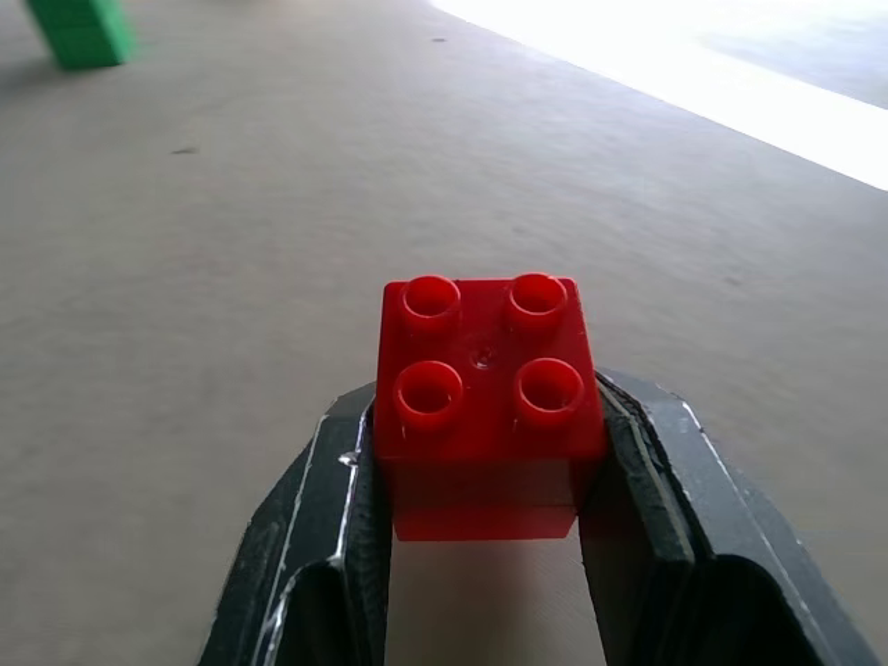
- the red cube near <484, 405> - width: 1.2 inches.
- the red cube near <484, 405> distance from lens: 2.9 inches.
